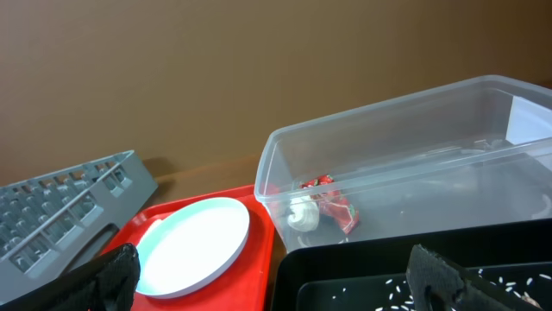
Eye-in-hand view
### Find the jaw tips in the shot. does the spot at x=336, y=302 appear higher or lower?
lower

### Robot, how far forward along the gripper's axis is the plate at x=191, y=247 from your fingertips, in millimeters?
246 millimeters

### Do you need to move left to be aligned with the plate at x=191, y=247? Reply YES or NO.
YES

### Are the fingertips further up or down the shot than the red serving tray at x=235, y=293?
up

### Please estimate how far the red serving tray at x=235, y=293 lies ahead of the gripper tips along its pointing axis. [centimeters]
14.9 centimeters

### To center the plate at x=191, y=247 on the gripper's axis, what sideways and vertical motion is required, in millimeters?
124 millimeters to the left; 225 millimeters down

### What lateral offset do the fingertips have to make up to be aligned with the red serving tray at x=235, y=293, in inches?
1.7 inches to the left

